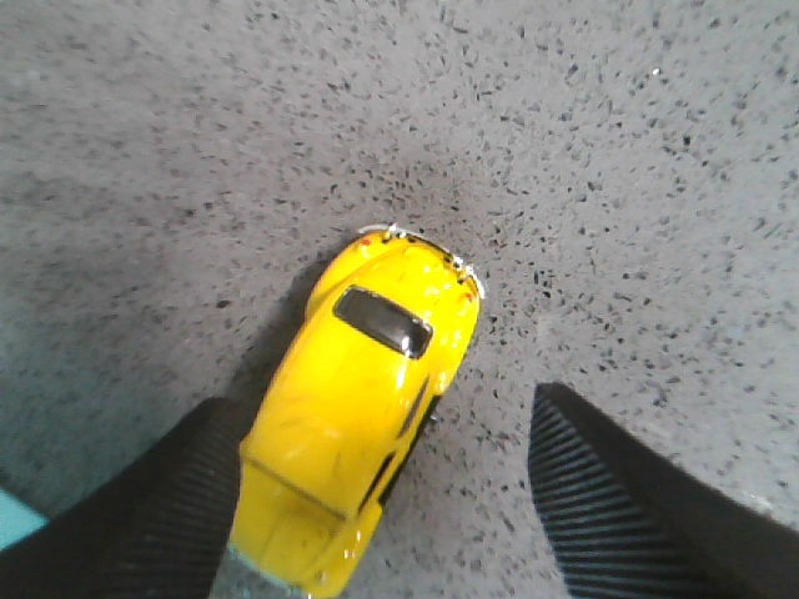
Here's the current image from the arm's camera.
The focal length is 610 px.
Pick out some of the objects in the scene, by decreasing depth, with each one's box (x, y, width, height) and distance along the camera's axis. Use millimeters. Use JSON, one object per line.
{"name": "teal object", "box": [0, 489, 46, 61], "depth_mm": 213}
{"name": "yellow toy car", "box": [231, 225, 253, 373], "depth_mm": 158}

